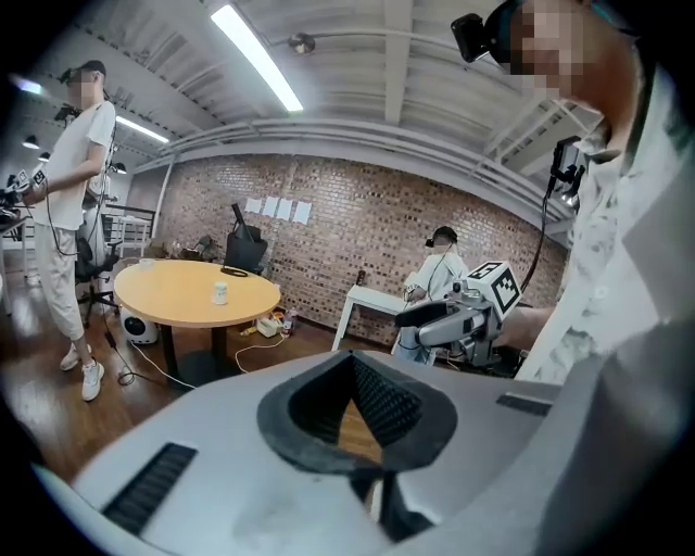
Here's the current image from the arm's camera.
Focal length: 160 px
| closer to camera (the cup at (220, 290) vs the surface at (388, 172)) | The cup at (220, 290) |
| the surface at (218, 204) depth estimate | 2.34m |
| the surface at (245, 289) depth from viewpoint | 0.92m |
